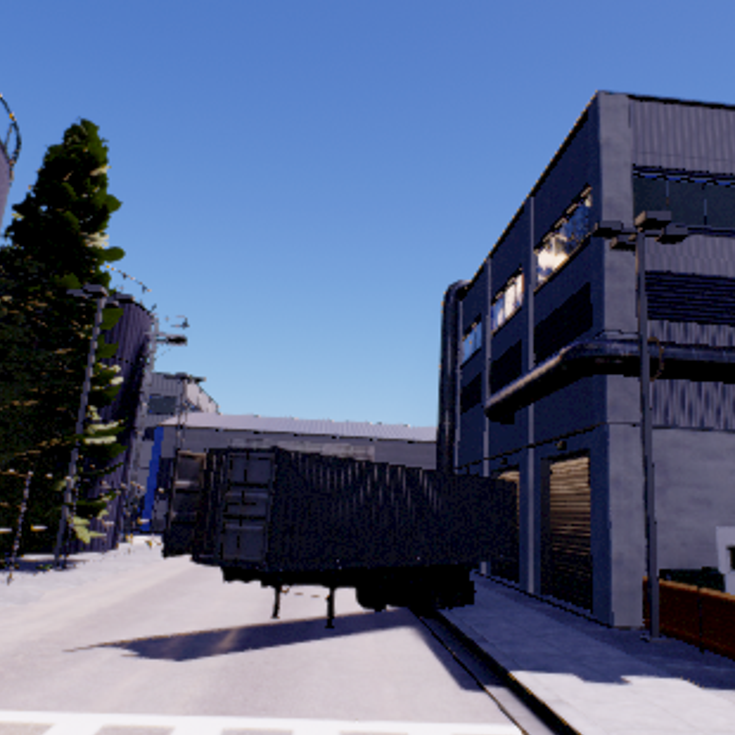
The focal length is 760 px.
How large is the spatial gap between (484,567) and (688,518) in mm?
16099

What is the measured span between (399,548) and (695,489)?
8126mm

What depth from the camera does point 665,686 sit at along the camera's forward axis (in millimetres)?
12039

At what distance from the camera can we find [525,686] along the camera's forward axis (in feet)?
38.0

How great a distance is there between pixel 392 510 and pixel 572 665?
21.8ft

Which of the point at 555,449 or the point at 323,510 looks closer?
the point at 323,510

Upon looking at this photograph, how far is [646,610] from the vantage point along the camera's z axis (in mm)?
19268

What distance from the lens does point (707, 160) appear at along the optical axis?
2207 centimetres

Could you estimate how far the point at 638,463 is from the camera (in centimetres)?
2013

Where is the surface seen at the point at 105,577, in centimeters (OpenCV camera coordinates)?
(-886, 701, 2744)

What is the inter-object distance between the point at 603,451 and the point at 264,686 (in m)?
11.7

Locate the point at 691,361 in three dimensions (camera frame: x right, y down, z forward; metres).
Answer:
(8.46, -0.21, 19.38)

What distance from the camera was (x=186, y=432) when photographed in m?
66.4

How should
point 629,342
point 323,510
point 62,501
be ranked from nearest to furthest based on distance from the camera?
point 323,510, point 629,342, point 62,501

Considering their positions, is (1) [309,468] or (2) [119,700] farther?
(1) [309,468]

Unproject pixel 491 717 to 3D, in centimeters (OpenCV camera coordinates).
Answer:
(175, 472, 1088)

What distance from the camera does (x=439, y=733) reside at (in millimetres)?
9970

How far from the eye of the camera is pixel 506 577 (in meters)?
32.6

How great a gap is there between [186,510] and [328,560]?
10.7ft

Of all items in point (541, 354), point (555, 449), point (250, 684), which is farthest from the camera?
point (541, 354)

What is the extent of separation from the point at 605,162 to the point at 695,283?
4.39 meters

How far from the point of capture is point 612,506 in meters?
19.9

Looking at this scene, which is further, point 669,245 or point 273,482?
point 669,245
